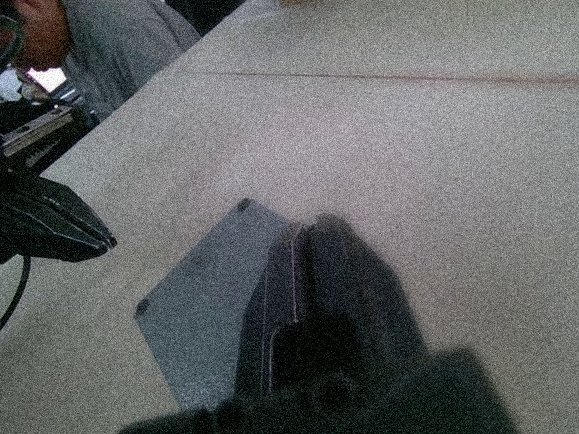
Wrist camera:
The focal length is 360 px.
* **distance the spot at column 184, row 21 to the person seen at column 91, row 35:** 0.213 metres
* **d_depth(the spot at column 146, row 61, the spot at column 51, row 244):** 0.610 metres
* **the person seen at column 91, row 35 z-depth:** 0.805 metres
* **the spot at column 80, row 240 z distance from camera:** 0.160 metres
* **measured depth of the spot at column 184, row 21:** 0.806 metres
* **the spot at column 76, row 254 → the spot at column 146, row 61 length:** 0.729 metres
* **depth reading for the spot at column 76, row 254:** 0.167 metres
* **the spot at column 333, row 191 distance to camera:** 0.196 metres
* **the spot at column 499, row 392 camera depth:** 0.112 metres
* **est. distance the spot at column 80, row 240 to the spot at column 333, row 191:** 0.126 metres
